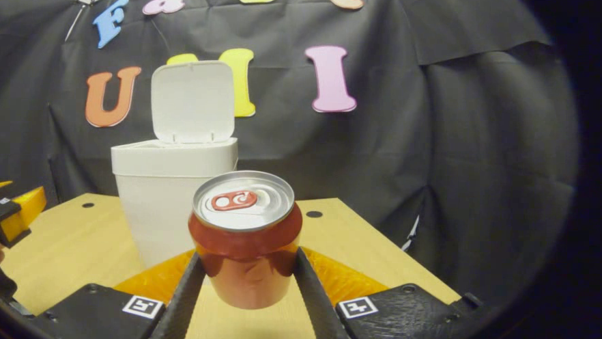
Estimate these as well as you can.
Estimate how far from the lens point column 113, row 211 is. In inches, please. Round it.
around 21 inches
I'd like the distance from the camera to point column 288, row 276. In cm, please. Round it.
around 13 centimetres
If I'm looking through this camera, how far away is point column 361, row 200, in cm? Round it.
around 85 centimetres
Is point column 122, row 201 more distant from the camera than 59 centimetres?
no
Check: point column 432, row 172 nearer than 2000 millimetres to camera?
yes
